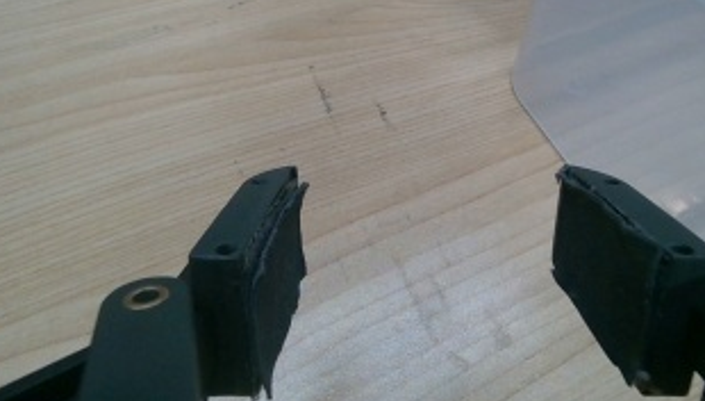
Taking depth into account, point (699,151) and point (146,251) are 18.2 cm apart.
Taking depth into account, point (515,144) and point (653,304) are 13.5 cm apart.
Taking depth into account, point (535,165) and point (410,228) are 5.8 cm apart.
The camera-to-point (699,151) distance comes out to 13.7 cm.
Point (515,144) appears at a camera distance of 19.8 cm.
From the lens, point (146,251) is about 18.0 cm away.
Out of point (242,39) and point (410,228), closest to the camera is point (410,228).
